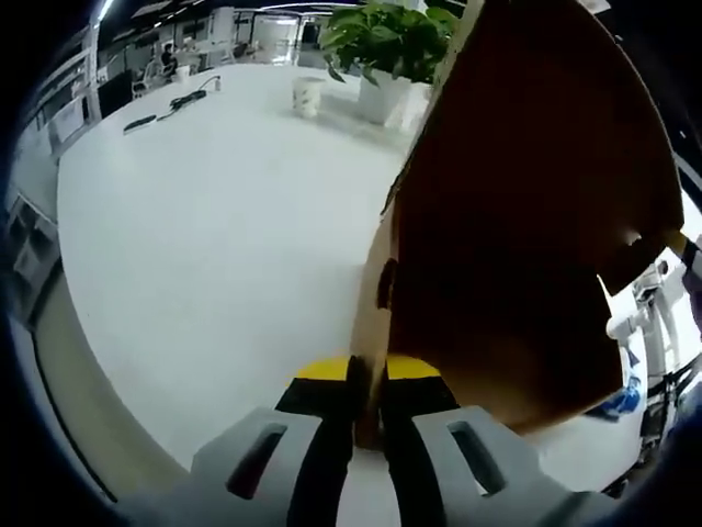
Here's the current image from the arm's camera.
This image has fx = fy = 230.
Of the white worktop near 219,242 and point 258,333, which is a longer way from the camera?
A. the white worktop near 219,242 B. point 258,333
A. the white worktop near 219,242
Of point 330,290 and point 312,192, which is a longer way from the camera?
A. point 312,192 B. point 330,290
A. point 312,192
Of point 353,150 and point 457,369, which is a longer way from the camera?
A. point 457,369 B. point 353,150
B. point 353,150
